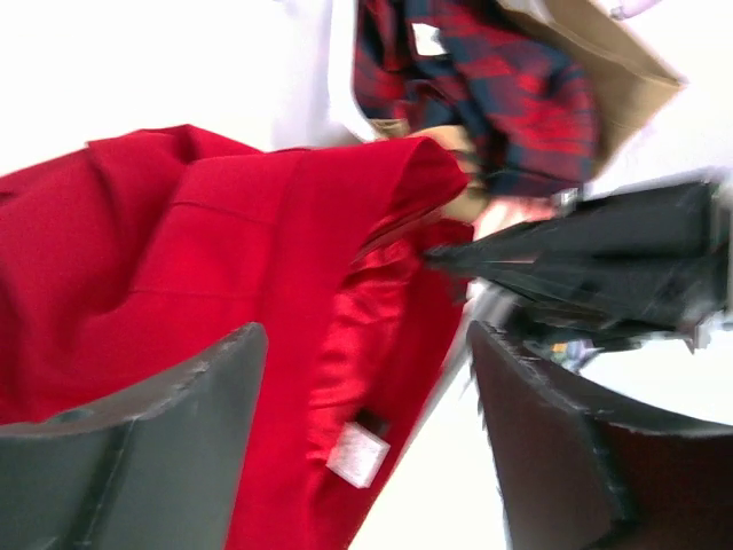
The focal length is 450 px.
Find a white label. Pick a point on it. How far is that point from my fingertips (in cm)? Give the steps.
Where the fingertips would meet: at (364, 332), depth ≈ 14.9 cm
White label: at (359, 456), depth ≈ 29.1 cm
Forward = object depth - fingertip depth = 29.1 - 14.9 = 14.2 cm
Right of the fingertips ≈ -0.6 cm
Down from the fingertips ≈ 9.8 cm
Total distance = sqrt(forward^2 + right^2 + down^2) = sqrt(14.2^2 + (-0.6)^2 + 9.8^2) = 17.3 cm
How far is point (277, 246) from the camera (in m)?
0.215
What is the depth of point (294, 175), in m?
0.213
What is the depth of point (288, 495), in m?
0.248
